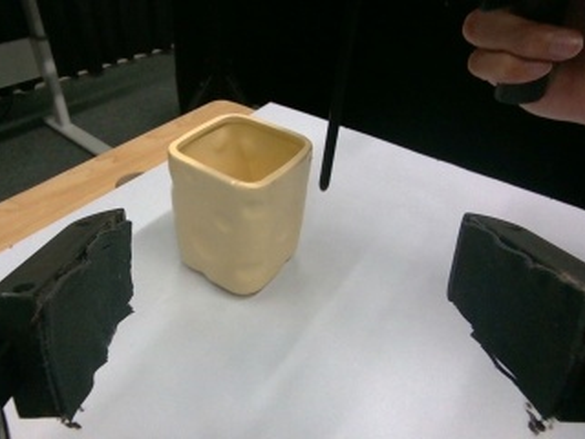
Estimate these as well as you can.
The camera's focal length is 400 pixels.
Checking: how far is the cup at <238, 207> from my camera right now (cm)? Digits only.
25.4
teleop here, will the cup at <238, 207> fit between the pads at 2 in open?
no
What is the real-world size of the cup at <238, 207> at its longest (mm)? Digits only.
136
